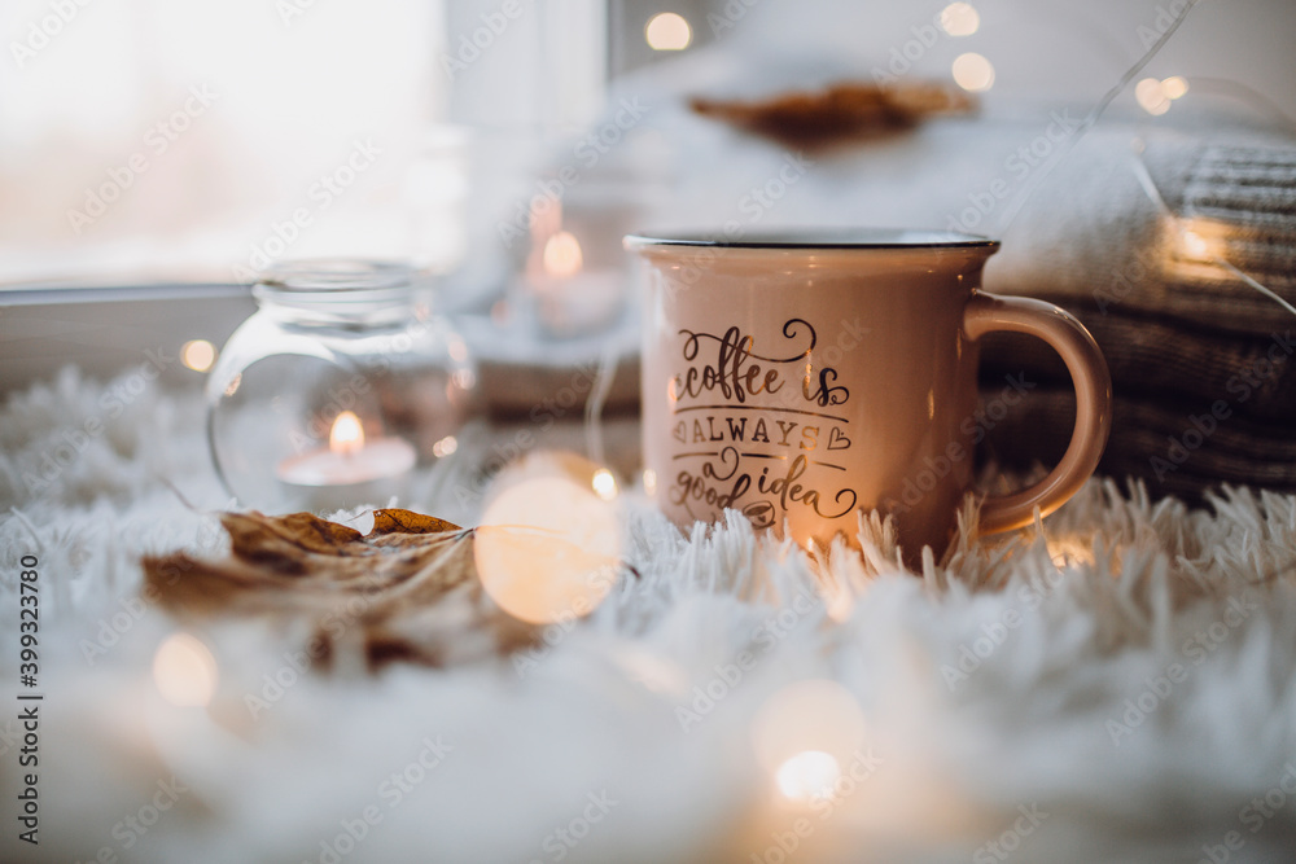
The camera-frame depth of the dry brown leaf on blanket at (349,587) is 20.8 cm.
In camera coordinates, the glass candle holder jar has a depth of 29.3 cm.
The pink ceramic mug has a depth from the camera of 22.8 cm.
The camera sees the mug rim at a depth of 27.1 cm.
